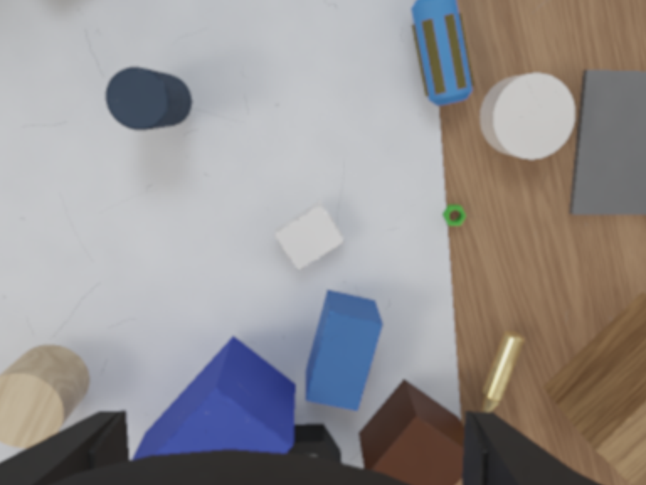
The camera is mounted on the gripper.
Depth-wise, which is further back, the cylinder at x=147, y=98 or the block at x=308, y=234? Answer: The block
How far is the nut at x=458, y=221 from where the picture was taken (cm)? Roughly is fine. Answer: 27 cm
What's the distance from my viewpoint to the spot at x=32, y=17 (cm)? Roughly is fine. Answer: 25 cm
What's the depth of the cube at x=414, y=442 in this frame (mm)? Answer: 262 mm
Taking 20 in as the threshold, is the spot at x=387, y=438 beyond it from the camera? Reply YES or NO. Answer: NO
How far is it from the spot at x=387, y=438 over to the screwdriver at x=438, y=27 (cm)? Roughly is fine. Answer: 19 cm
